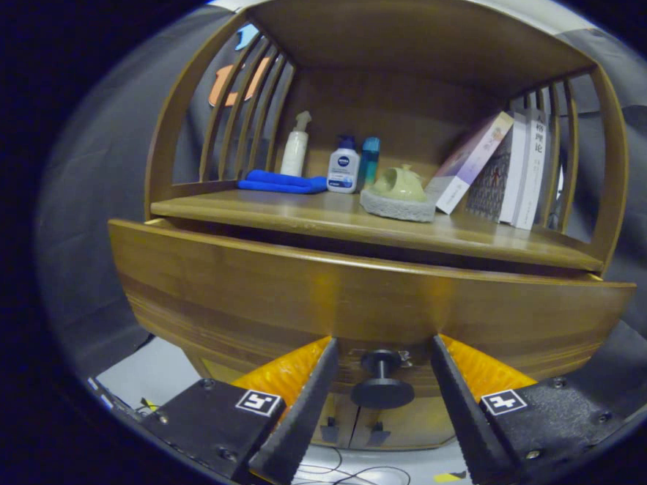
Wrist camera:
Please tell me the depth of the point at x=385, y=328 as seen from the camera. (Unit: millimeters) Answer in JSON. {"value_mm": 133}
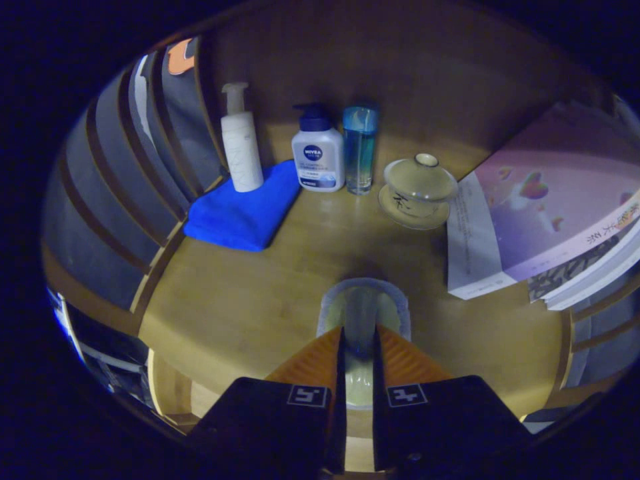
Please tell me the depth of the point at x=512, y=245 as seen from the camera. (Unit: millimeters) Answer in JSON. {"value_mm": 113}
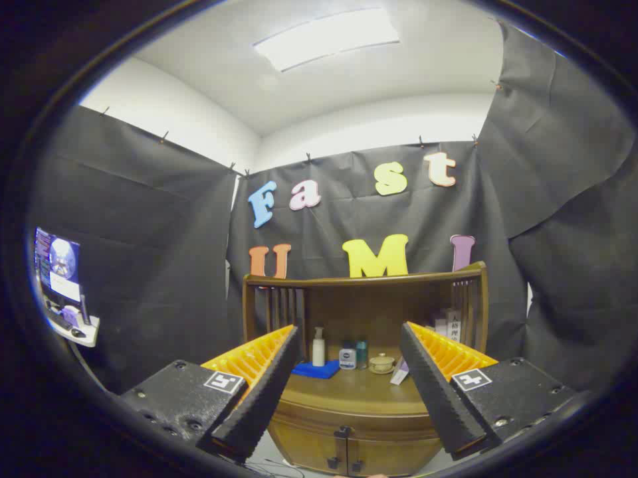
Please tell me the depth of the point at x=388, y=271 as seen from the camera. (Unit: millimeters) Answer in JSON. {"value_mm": 1040}
